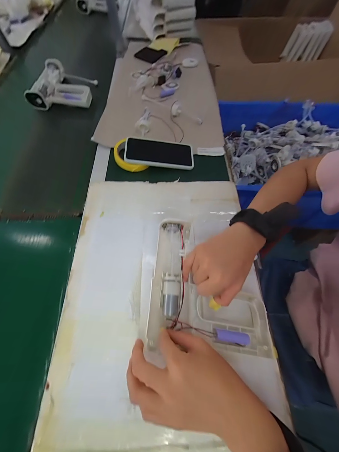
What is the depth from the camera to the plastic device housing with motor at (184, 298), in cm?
29.5
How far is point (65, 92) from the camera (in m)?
0.582
